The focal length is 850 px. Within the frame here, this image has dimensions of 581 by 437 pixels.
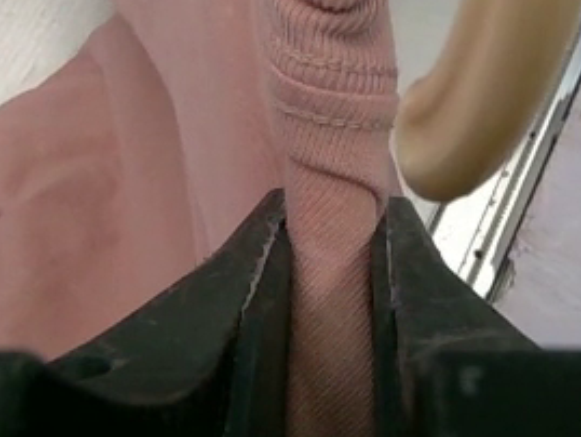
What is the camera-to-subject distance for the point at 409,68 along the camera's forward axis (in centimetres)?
44.1

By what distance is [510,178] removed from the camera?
440 mm

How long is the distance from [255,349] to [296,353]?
0.116 feet

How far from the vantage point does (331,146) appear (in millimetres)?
123

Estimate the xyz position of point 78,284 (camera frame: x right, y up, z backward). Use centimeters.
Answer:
(-9.1, -2.8, -38.5)

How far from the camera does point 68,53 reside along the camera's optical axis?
0.429 metres

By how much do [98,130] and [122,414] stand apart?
13.92 inches

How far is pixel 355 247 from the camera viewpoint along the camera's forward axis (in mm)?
123

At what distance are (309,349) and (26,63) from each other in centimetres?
34.5

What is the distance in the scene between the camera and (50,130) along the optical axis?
0.389 m

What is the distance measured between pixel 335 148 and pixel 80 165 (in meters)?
0.280

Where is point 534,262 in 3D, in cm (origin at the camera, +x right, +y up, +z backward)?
(12.5, -2.3, -43.1)

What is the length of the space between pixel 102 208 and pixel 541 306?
0.719 ft

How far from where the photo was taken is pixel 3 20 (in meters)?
0.430

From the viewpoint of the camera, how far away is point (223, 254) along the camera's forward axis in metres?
0.115

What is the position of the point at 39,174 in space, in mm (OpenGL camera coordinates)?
(-110, 20, -387)

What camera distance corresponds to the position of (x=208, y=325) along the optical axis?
9.1cm
